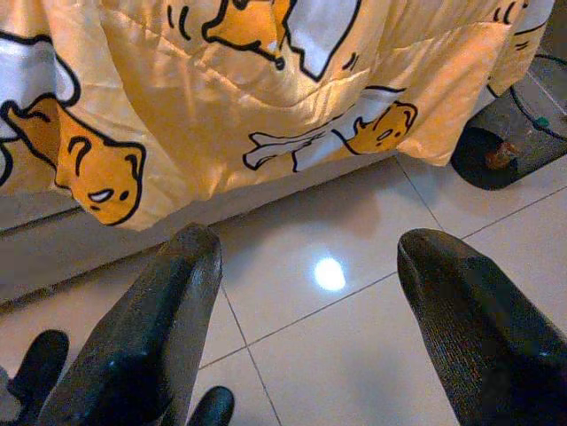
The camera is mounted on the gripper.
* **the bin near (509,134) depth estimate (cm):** 92
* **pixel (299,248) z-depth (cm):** 81
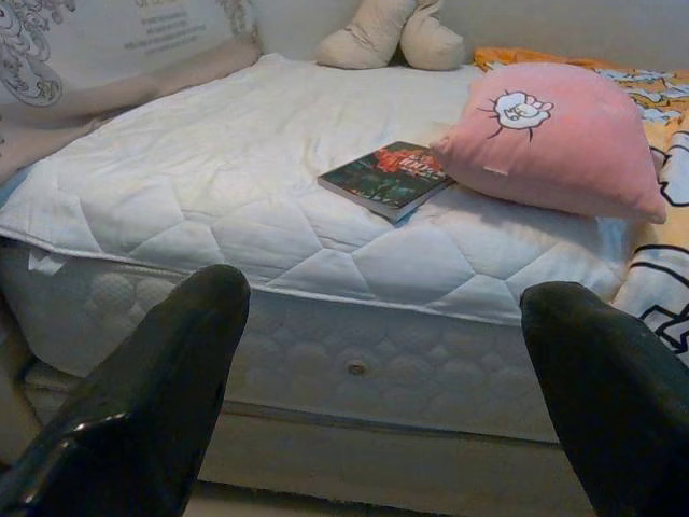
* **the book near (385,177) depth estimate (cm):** 63
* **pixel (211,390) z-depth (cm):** 8
